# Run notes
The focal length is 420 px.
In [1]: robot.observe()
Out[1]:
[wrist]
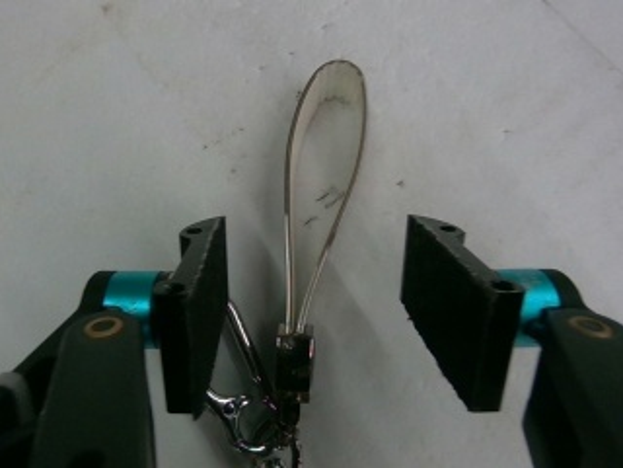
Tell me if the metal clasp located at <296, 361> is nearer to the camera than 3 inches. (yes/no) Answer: no
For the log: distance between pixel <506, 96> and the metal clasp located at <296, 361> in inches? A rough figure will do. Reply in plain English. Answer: 4 inches
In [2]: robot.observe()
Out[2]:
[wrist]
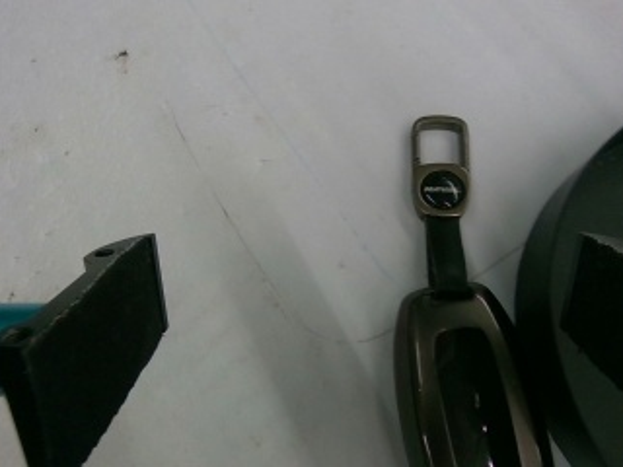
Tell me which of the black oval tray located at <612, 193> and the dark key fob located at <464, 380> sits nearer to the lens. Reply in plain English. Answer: The dark key fob.
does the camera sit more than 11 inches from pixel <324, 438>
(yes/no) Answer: no
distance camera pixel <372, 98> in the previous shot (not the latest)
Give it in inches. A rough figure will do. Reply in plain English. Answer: Maybe 5 inches.
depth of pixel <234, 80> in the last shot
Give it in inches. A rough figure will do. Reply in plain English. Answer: Its depth is about 7 inches.
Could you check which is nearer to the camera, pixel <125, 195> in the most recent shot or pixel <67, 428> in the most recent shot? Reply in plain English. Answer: Pixel <67, 428> in the most recent shot sits closer.
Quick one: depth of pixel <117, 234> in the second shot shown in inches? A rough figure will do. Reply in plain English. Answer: Pixel <117, 234> in the second shot shown sits about 6 inches away.
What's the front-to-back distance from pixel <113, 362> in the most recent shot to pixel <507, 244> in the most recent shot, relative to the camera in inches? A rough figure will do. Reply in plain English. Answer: Around 3 inches, I think.
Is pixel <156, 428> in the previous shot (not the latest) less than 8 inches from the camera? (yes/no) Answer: yes
